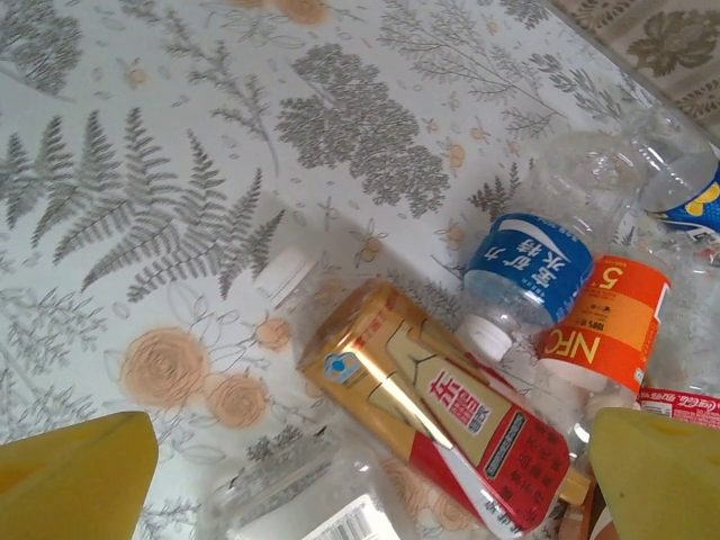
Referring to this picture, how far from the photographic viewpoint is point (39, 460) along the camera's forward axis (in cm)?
7.0

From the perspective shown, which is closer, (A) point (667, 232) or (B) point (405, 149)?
(B) point (405, 149)

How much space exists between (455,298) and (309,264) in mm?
118

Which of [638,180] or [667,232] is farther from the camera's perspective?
[667,232]

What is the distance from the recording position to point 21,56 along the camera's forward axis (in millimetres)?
223

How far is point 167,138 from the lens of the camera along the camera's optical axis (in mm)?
241

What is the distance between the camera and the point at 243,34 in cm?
26.7

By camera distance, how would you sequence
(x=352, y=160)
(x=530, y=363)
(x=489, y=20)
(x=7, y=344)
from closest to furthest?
(x=7, y=344)
(x=352, y=160)
(x=530, y=363)
(x=489, y=20)

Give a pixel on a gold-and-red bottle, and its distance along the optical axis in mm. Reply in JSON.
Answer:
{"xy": [450, 422], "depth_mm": 202}

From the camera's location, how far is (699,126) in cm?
43.5

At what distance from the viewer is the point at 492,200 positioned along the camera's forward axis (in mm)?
312

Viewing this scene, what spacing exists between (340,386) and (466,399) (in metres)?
0.060

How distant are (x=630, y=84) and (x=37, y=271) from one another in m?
0.466

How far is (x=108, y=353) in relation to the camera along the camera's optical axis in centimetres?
21.4

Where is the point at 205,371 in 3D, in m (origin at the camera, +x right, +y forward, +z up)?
(-0.083, 0.229, -0.053)

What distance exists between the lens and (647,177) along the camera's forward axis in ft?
1.101

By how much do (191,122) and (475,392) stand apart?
211 mm

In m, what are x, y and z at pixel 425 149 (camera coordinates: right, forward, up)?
(0.042, 0.300, 0.083)
